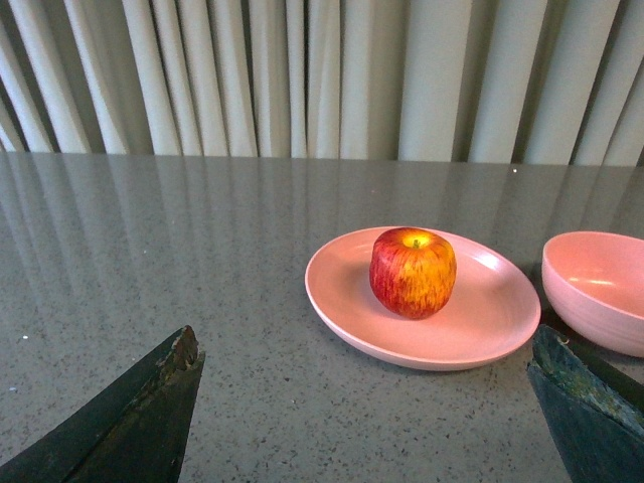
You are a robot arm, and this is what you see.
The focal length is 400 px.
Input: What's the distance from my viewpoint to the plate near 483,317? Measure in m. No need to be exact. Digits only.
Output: 0.33
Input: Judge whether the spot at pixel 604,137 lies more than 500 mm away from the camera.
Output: Yes.
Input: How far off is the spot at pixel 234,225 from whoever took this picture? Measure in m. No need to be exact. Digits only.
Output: 0.49
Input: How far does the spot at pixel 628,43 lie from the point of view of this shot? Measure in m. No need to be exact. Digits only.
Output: 0.60
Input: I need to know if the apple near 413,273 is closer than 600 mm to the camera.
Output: Yes.
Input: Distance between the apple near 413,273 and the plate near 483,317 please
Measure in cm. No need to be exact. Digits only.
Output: 9
